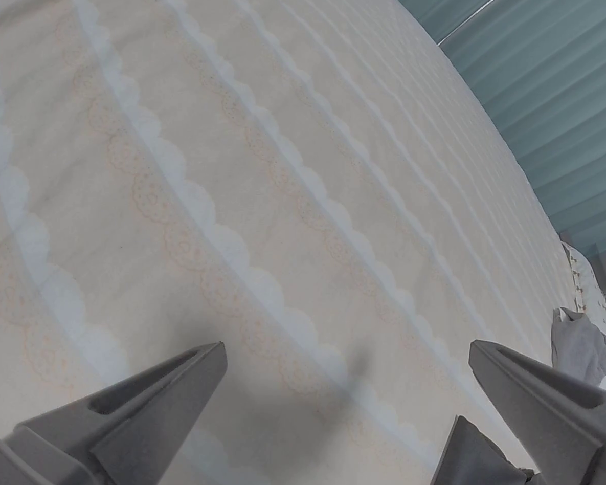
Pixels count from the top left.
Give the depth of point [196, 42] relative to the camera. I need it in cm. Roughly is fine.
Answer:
17 cm
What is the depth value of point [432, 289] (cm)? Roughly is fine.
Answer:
22 cm
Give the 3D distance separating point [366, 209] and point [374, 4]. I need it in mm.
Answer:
672 mm
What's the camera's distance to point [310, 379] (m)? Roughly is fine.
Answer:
0.14 m
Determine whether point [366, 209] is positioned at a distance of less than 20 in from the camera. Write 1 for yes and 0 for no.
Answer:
1
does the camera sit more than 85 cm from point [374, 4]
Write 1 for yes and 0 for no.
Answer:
0
